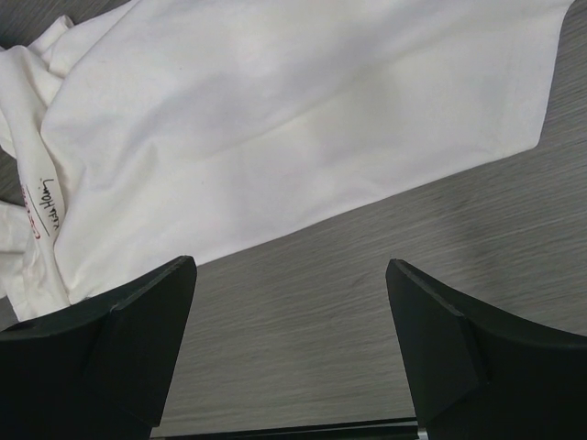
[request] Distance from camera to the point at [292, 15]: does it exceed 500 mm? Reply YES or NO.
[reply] NO
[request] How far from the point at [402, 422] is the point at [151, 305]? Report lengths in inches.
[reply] I get 13.2 in.
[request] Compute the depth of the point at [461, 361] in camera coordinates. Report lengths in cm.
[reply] It's 8.2 cm away.
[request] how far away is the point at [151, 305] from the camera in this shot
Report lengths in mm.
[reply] Roughly 104 mm.
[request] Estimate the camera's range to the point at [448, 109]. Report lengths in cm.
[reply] The depth is 25.0 cm.
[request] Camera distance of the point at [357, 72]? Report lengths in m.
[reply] Around 0.265 m.
